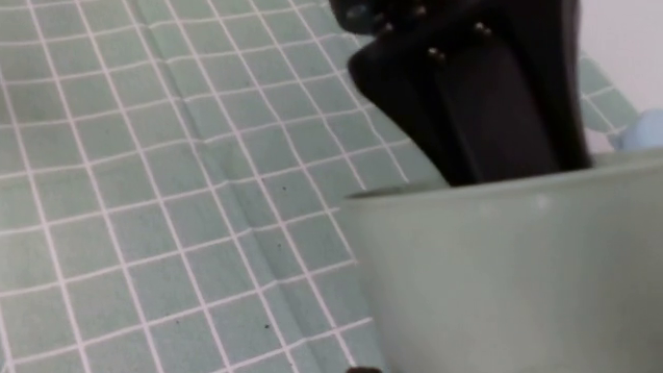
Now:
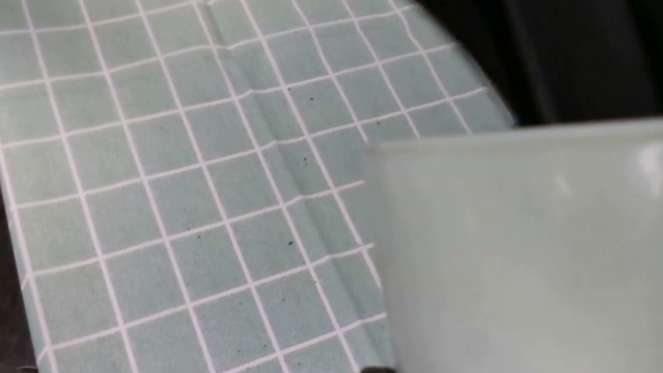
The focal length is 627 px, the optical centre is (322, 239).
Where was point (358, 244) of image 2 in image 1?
[332, 327]
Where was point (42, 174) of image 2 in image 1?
[23, 263]
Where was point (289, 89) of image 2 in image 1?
[263, 179]
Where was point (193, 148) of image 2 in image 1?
[171, 236]
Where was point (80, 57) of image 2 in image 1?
[63, 151]
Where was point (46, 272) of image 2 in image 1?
[25, 360]
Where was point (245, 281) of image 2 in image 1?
[222, 365]
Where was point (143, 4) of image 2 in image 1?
[122, 101]
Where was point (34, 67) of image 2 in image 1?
[17, 160]
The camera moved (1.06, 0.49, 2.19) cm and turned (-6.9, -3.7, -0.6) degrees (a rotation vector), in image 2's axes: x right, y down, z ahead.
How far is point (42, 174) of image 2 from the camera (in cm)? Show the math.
In image 1: (23, 263)
Lens distortion: small
Corrected for the turn = (23, 263) rotated by (6.9, 3.7, 0.6) degrees = (71, 185)
Shift in x = 71 − 42 = 29 px
Pixels from centre = 71 − 322 = -251 px
Depth = (focal length × move right − pixels from centre × move ahead) ÷ shift = (627 × 1.06 − (-251) × 2.19) ÷ 29 = (664.62 − (-549.69)) ÷ 29 = 1214.31 ÷ 29 = 41.9 cm
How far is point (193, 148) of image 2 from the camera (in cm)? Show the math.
In image 1: (171, 236)
Lens distortion: small
Corrected for the turn = (171, 236) rotated by (6.9, 3.7, 0.6) degrees = (213, 159)
Shift in x = 213 − 193 = 20 px
Pixels from centre = 213 − 322 = -109 px
Depth = (focal length × move right − pixels from centre × move ahead) ÷ shift = (627 × 1.06 − (-109) × 2.19) ÷ 20 = (664.62 − (-238.71)) ÷ 20 = 903.33 ÷ 20 = 45.2 cm
